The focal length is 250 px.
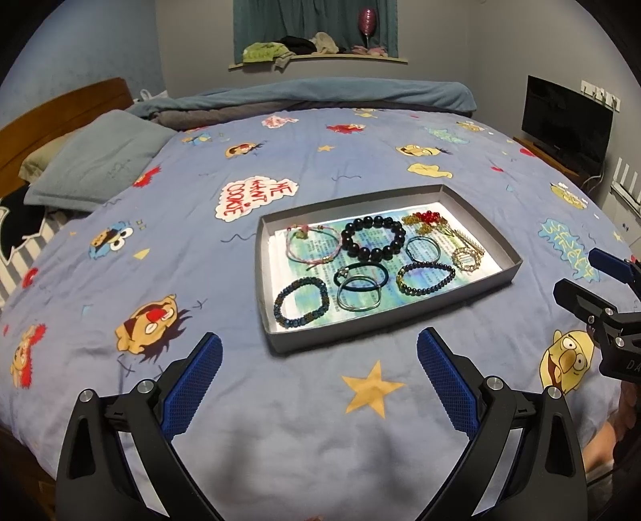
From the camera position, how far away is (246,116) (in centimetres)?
95.0

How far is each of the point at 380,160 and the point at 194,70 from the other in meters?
2.21

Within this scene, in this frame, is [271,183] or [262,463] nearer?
[262,463]

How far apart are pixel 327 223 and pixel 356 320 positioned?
187 millimetres

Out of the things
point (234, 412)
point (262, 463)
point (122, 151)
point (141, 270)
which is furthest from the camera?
point (122, 151)

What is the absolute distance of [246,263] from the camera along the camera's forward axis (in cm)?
30.5

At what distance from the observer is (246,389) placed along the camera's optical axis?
0.618 ft

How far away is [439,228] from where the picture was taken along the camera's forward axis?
0.32 metres

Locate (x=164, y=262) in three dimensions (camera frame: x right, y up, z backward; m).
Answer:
(-0.232, 0.003, -0.315)

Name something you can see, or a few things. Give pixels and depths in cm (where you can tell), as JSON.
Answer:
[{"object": "blue cartoon cover", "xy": [160, 240], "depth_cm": 35.2}, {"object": "grey pillow", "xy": [96, 168]}, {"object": "big black bead bracelet", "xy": [373, 240]}, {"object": "TV", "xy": [567, 120]}, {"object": "purple bead bracelet", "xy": [426, 277]}, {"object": "gold round clip", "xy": [467, 256], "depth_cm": 27.9}]

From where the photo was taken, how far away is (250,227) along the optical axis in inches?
14.10

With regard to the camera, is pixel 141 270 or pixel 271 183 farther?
pixel 271 183

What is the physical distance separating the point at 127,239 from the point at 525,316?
0.62m

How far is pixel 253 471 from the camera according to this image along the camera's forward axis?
14.1cm

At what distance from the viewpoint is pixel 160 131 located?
83.5 centimetres

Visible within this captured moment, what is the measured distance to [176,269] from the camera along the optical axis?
304 millimetres

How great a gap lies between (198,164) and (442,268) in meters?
0.64

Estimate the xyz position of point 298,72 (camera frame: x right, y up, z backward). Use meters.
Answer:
(-0.197, 1.701, -1.695)
